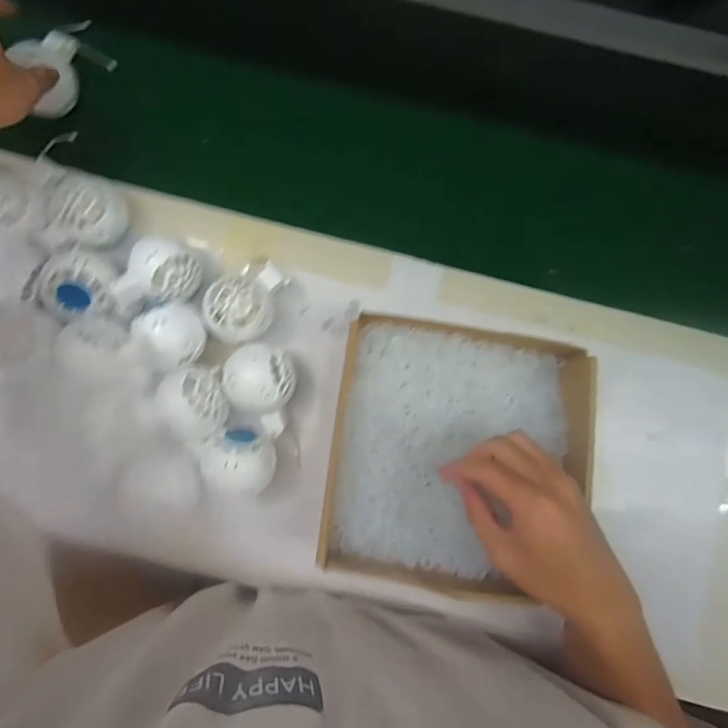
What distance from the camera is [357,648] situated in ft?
0.993

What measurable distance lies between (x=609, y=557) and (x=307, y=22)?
637 millimetres

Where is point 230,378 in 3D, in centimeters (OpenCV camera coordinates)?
(-11.4, 1.2, 36.2)

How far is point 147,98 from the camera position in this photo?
488 millimetres

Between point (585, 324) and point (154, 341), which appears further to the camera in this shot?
point (585, 324)

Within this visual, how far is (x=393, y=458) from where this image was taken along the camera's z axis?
15.24 inches

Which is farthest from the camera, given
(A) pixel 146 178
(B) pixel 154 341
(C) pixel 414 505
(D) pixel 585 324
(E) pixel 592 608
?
(A) pixel 146 178

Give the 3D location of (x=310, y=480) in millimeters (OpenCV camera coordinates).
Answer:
(-51, 107, 404)

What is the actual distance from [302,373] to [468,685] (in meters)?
0.263

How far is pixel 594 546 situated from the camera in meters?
0.318

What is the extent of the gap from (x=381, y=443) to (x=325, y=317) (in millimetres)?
134

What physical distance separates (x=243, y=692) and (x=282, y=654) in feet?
0.119

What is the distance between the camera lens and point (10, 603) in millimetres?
226

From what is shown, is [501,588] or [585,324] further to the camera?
[585,324]

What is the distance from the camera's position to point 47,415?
1.122ft

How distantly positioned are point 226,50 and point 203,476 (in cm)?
50.7

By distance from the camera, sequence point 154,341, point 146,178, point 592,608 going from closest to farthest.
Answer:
point 592,608 → point 154,341 → point 146,178

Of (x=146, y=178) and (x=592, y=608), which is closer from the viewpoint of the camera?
(x=592, y=608)

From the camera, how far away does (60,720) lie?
0.626 feet

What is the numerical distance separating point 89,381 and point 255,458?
0.150 meters

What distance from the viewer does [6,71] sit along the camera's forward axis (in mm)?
303

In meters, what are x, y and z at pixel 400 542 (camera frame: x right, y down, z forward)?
(0.029, 0.150, 0.378)

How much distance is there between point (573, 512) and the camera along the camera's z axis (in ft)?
1.011
